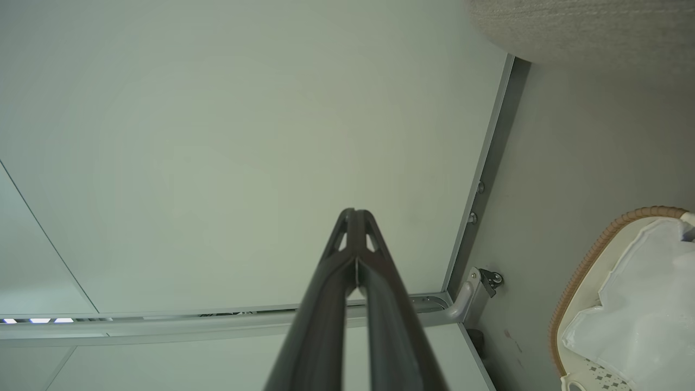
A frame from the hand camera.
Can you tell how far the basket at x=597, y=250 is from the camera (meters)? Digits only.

0.324

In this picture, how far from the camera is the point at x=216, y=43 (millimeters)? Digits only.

522

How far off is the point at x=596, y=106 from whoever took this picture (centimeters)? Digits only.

45.8

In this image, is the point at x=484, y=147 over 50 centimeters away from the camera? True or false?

True.

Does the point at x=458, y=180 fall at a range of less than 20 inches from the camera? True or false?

False.

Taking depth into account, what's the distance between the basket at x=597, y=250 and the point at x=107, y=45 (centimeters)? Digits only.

88.5

